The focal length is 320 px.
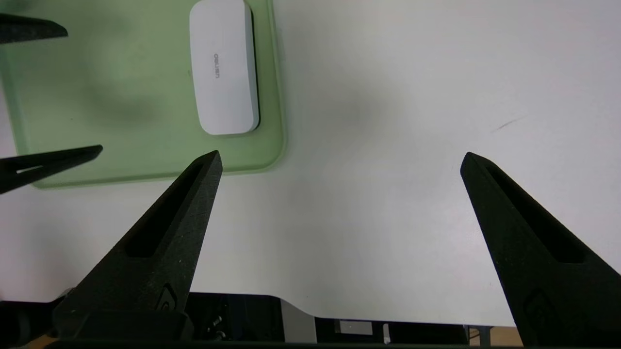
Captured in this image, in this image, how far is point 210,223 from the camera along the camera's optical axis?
365 millimetres

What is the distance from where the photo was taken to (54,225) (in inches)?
16.99

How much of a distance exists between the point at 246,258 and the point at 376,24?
27.9 cm

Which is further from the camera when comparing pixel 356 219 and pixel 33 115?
pixel 33 115

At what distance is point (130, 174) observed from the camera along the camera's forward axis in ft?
1.261

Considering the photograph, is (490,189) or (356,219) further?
(356,219)

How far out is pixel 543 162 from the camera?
27.0 cm

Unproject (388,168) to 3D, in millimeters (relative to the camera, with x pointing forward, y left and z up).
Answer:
(305, -73, 8)

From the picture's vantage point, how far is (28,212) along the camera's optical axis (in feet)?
1.448

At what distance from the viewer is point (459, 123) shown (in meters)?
0.284

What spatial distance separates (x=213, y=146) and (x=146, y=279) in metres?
0.297

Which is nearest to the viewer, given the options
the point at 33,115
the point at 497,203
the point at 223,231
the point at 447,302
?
the point at 497,203

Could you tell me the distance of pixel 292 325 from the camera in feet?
1.502

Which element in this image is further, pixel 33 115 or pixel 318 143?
pixel 33 115

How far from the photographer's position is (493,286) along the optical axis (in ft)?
0.961

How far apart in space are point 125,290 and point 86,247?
0.453m

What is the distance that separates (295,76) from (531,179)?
0.778ft

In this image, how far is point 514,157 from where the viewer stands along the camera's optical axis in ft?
0.903

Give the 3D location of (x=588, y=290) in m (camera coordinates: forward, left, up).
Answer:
(0.065, -0.057, -0.024)

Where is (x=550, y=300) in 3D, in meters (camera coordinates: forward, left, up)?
(0.070, -0.053, -0.028)

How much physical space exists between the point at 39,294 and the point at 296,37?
0.517 metres

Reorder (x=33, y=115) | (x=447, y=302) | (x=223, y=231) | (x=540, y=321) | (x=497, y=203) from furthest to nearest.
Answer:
(x=33, y=115) → (x=223, y=231) → (x=447, y=302) → (x=497, y=203) → (x=540, y=321)

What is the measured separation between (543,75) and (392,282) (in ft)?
0.756
